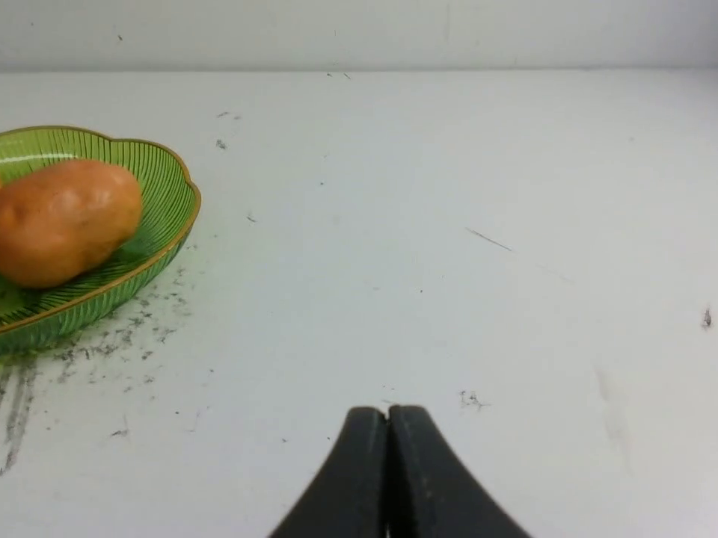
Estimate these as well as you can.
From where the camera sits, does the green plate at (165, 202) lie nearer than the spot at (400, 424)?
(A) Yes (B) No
B
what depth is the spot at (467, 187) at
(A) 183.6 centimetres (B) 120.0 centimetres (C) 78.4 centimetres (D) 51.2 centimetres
D
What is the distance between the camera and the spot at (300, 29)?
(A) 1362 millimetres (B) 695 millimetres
B
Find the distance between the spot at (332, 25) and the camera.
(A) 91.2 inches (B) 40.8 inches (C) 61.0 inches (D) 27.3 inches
D
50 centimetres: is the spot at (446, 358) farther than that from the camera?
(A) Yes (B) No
B
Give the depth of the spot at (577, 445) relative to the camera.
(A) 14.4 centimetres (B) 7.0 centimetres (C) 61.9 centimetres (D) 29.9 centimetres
D
